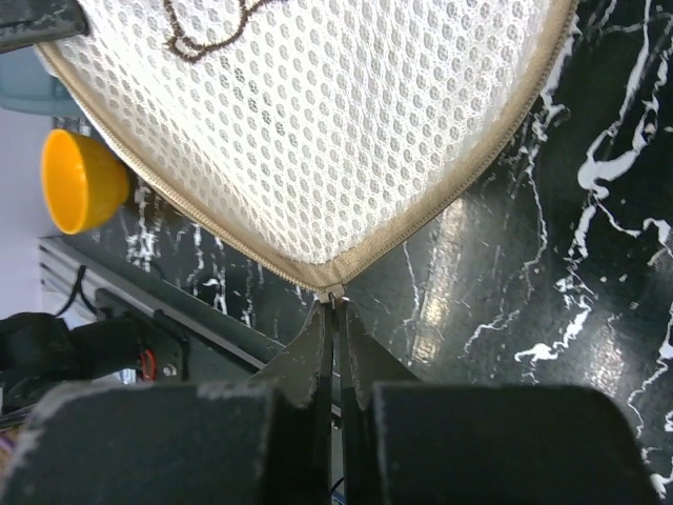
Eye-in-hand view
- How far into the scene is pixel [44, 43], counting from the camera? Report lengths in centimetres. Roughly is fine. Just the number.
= 11
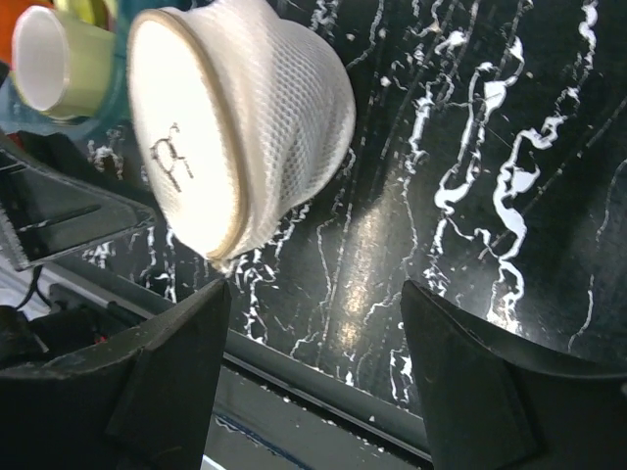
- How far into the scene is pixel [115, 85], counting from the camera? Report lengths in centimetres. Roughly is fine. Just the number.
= 33
